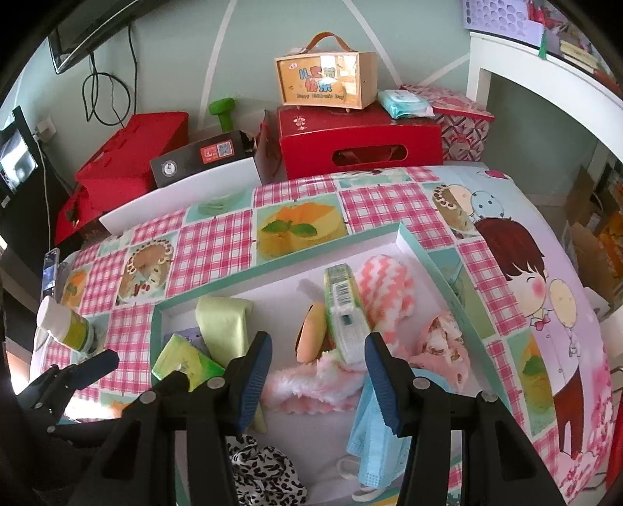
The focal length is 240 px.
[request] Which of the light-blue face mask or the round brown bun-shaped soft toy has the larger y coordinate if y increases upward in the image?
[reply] the round brown bun-shaped soft toy
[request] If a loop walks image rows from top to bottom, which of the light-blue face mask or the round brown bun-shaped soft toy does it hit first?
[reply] the round brown bun-shaped soft toy
